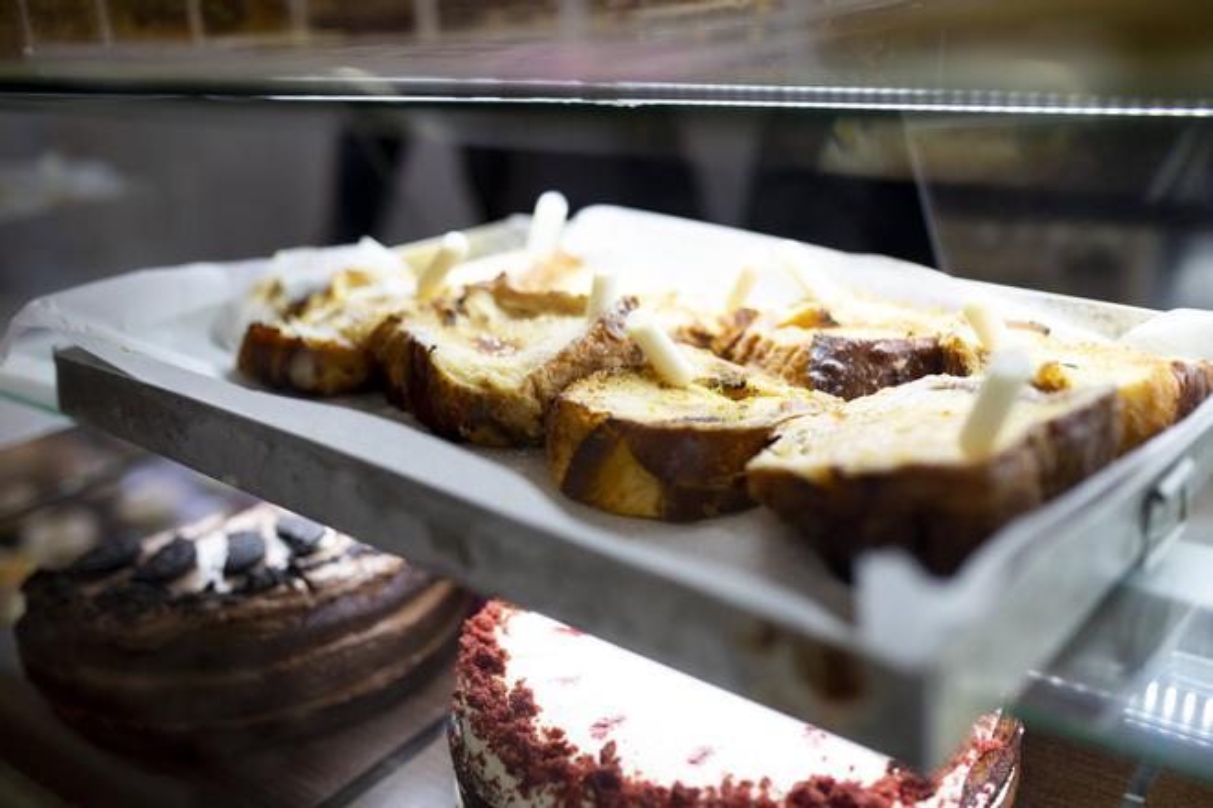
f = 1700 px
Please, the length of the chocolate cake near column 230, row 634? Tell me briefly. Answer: It's about 21.8 centimeters long.
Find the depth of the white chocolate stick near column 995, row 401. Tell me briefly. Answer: Close to 50.5 centimeters.
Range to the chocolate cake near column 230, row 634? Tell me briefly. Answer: It's about 81.9 centimeters away.
